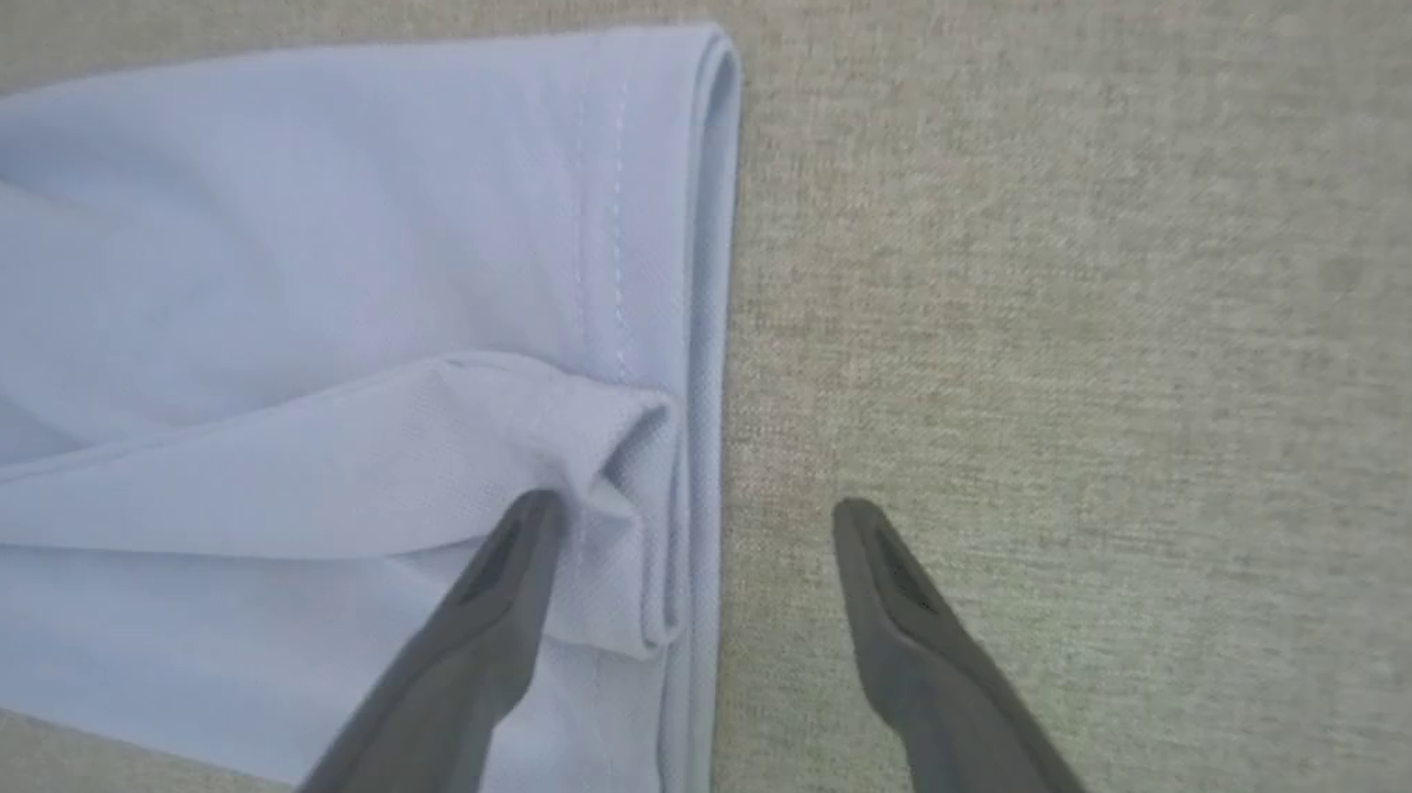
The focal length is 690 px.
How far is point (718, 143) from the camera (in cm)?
10.6
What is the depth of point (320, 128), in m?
0.123
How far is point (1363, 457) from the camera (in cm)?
9.4
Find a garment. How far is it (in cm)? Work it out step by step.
Pixel: (230, 308)
Edges: (255, 56), (255, 774)
Span in pixels = 774 - 56 = 718 px
Real span ≈ 14.9 cm
Distance = focal length × real span / span in pixels = 690 × 14.9 / 718 = 14.3 cm
